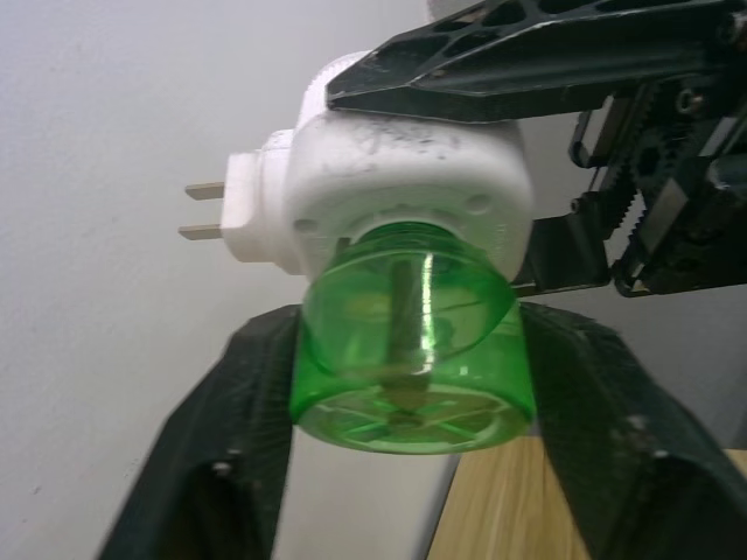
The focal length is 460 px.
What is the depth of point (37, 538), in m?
0.139
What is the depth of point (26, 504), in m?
0.137
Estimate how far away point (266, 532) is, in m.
0.066
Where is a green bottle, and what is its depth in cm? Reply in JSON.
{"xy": [411, 356], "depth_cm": 7.0}
